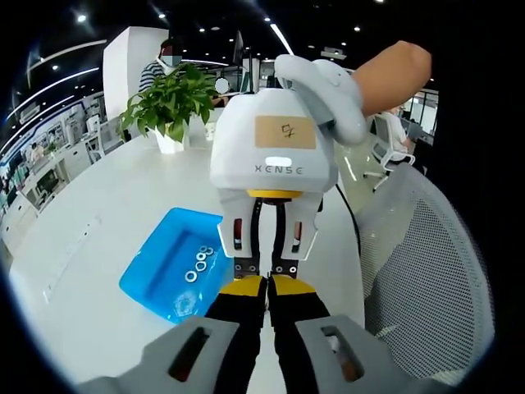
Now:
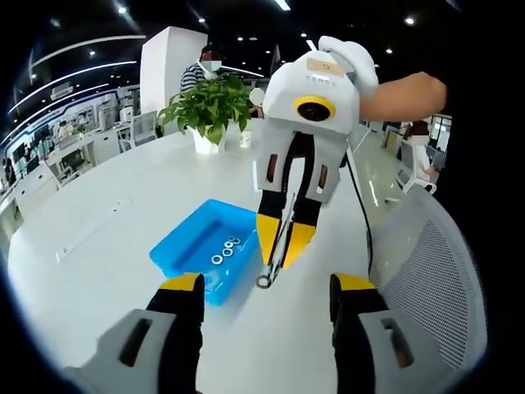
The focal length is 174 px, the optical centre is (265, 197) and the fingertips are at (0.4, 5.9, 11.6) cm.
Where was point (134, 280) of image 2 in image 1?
[113, 311]
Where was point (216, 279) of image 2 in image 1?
[194, 299]
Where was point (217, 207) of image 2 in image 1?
[183, 215]
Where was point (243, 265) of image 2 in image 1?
[219, 281]
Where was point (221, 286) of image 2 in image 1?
[198, 309]
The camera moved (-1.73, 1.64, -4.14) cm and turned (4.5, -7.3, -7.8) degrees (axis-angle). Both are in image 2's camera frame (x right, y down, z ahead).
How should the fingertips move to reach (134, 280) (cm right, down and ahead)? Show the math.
In image 1: (113, 311)
Lens distortion: too large to triangulate
Estimated depth ≈ 20.2 cm
Right of the camera ≈ -21.7 cm
Down from the camera ≈ 13.7 cm
Offset = (right, down, depth) - fingertips = (-21.7, 13.7, 20.2) - (0.4, 5.9, 11.6) = (-22.1, 7.8, 8.6) cm
Would closing now pinch that exact spot? no
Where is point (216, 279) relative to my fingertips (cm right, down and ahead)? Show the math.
In image 1: (194, 299)
Lens distortion: too large to triangulate
Estimated depth ≈ 23.6 cm
Right of the camera ≈ -7.4 cm
Down from the camera ≈ 12.5 cm
Offset = (right, down, depth) - fingertips = (-7.4, 12.5, 23.6) - (0.4, 5.9, 11.6) = (-7.8, 6.6, 12.0) cm
Would closing now pinch that exact spot? no
